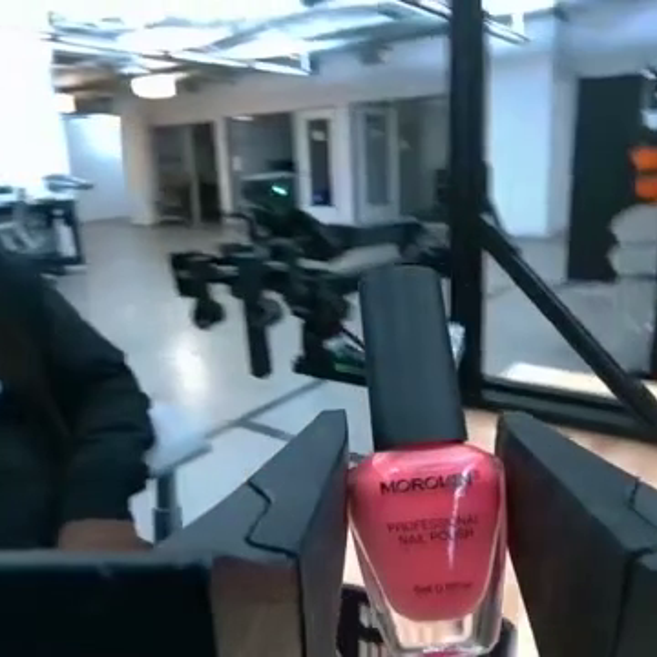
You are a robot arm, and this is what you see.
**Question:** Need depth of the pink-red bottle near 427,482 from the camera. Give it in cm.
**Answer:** 9

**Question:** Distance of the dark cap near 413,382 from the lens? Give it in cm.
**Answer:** 10

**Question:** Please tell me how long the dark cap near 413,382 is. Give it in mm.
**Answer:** 32

